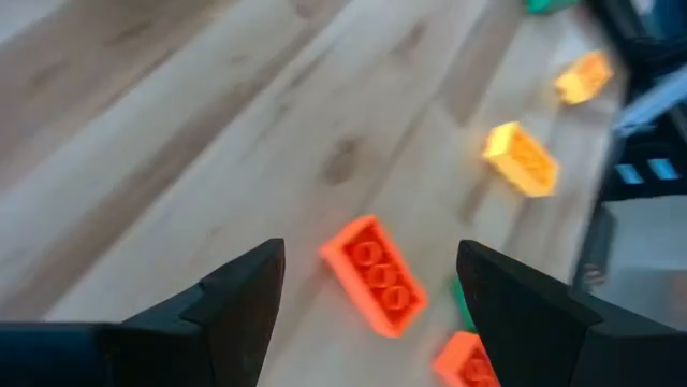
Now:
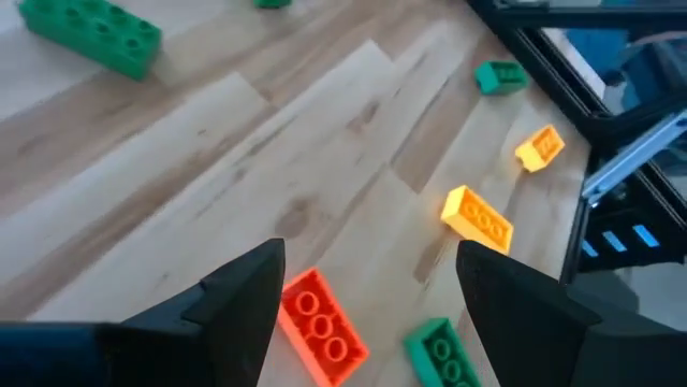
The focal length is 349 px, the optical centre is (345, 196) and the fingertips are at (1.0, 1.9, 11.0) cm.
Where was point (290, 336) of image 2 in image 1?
[350, 288]
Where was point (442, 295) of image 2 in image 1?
[485, 235]
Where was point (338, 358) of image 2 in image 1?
[399, 306]
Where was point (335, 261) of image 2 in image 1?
[386, 206]
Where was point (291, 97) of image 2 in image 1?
[331, 16]
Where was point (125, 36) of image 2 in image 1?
out of view
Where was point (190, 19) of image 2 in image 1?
out of view
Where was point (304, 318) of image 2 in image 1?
[364, 268]
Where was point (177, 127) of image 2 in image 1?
[209, 52]
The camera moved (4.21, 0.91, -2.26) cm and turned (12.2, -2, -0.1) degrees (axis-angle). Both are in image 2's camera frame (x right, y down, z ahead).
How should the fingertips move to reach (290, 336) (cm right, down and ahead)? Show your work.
In image 1: (350, 288)
Lens distortion: small
Without the rotation = (350, 288) rotated by (-12.2, 2, 0.1) degrees = (363, 374)
Shift in x = 363 - 290 = 73 px
Pixels from centre = 363 - 345 = 18 px
Depth = (focal length × move right - pixels from centre × move ahead) / shift = (349 × 4.21 - 18 × (-2.26)) / 73 = (1469.29 - (-40.68)) / 73 = 1509.97 / 73 = 20.7 cm
Right of the camera = (x - centre x) × depth / focal length = (290 - 345) × 20.7 / 349 = -3.3 cm
Down from the camera = (y - centre y) × depth / focal length = (336 - 196) × 20.7 / 349 = 8.3 cm
Offset = (right, down, depth) - fingertips = (-3.3, 8.3, 20.7) - (1.0, 1.9, 11.0) = (-4.3, 6.4, 9.7) cm
Between the fingers? no
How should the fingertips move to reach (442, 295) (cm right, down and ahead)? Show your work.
In image 1: (485, 235)
Lens distortion: small
Without the rotation = (485, 235) rotated by (-12.2, 2, 0.1) degrees = (507, 315)
Shift in x = 507 - 442 = 65 px
Pixels from centre = 507 - 345 = 162 px
Depth = (focal length × move right - pixels from centre × move ahead) / shift = (349 × 4.21 - 162 × (-2.26)) / 65 = (1469.29 - (-366.12)) / 65 = 1835.41 / 65 = 28.2 cm
Right of the camera = (x - centre x) × depth / focal length = (442 - 345) × 28.2 / 349 = 7.8 cm
Down from the camera = (y - centre y) × depth / focal length = (295 - 196) × 28.2 / 349 = 8.0 cm
Offset = (right, down, depth) - fingertips = (7.8, 8.0, 28.2) - (1.0, 1.9, 11.0) = (6.8, 6.1, 17.2) cm
Between the fingers? no
